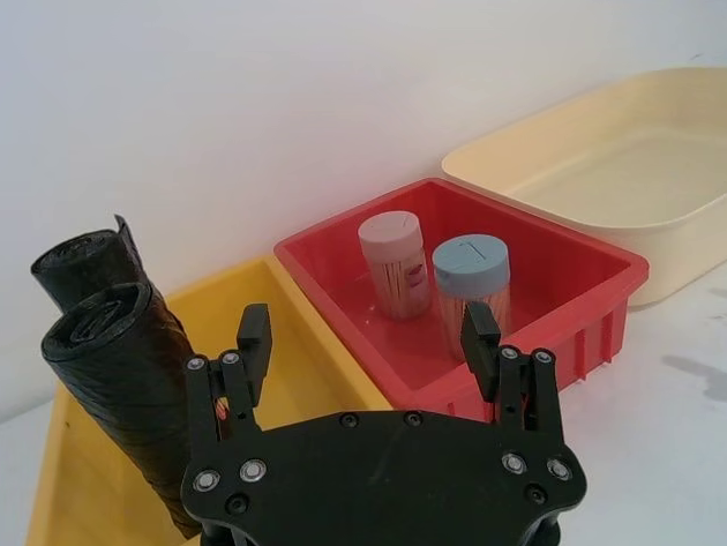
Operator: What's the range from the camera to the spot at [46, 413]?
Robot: about 38.8 cm
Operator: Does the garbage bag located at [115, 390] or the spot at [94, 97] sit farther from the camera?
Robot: the spot at [94, 97]
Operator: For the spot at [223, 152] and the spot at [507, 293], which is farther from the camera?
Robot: the spot at [223, 152]
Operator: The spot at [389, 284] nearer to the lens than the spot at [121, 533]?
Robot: nope
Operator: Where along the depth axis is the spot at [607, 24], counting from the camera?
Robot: about 53.2 cm
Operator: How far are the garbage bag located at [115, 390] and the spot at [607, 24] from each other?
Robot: about 62.8 cm
